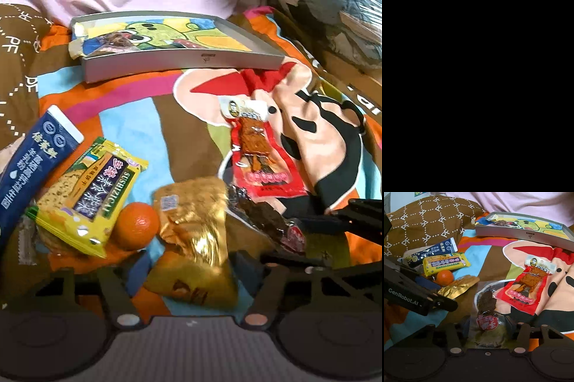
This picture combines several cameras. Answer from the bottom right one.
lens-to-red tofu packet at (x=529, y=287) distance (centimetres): 20.2
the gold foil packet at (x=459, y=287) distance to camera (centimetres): 18.7
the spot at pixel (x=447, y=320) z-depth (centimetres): 14.8
